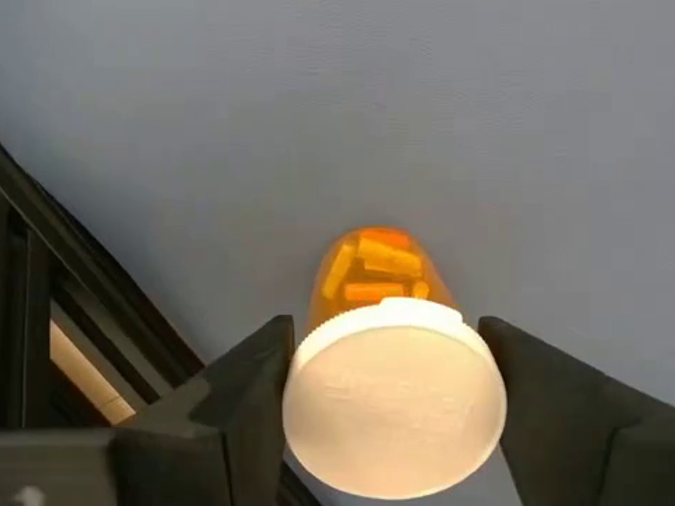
Please tell me the depth of the spot at pixel <608, 250> as seen from the camera.
Answer: Looks like 14.9 cm.
Is the spot at pixel <141, 371> more distant from the camera than 23 cm? True or false?
Answer: False
I want to know how far the spot at pixel <608, 250> is from the spot at pixel <450, 124>.
Answer: That's roughly 6.8 cm.
Along the viewing direction, how far away is the spot at pixel <66, 58>?
Answer: Roughly 14.6 cm from the viewpoint.
What distance separates the spot at pixel <142, 159> from the spot at pixel <66, 58>?
Answer: Straight line: 3.8 cm.
Roughly how far is the spot at pixel <141, 371> from the spot at pixel <210, 300> in the actual scene?
Answer: It comes to 3.6 cm.
